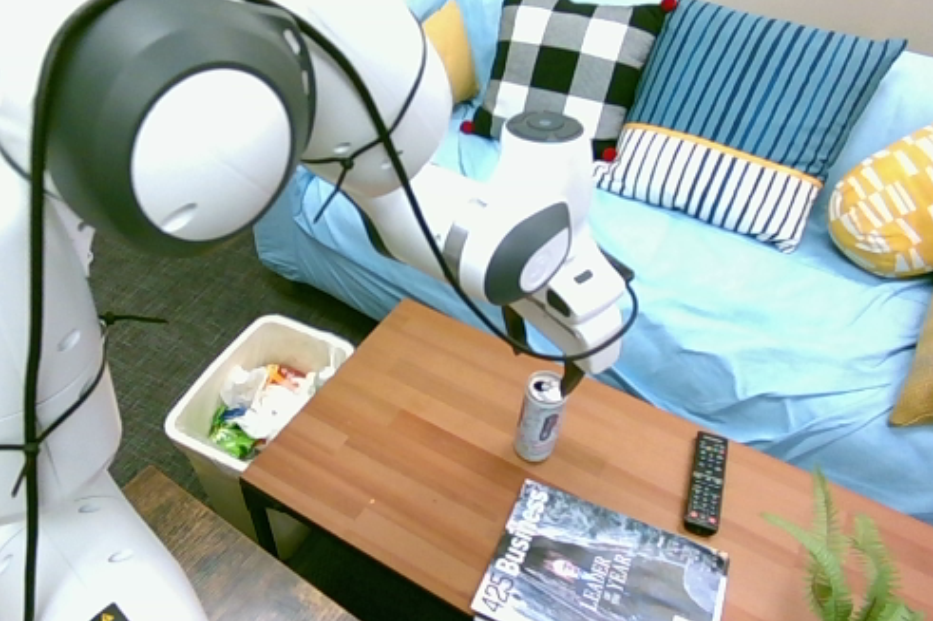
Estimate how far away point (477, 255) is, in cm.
63.5
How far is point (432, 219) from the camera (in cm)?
66.3
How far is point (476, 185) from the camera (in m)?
0.67
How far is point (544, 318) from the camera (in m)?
0.81
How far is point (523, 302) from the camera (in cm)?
83.4
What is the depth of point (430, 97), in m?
0.45
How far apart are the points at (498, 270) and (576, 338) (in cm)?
18.1
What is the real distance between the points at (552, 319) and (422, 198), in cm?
21.7
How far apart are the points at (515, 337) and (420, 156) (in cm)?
48.0
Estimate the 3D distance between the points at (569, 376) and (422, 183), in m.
0.30
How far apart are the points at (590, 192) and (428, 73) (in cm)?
29.8
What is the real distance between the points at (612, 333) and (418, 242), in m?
0.23
